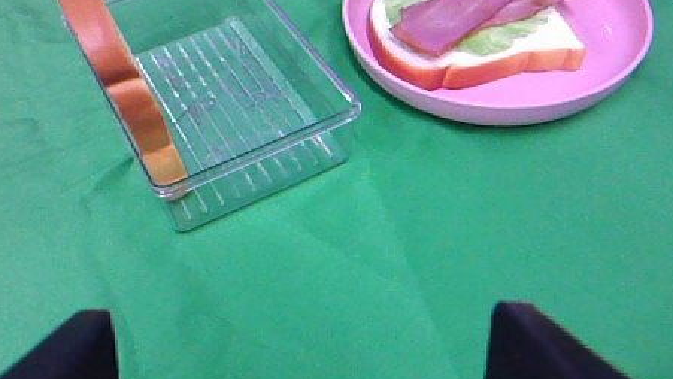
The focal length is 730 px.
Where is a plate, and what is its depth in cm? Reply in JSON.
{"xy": [611, 17], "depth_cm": 53.0}
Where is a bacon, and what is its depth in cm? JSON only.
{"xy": [432, 26], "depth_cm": 50.1}
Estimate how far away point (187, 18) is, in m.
0.563
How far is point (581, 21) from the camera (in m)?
0.538
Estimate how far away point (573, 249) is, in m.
0.420
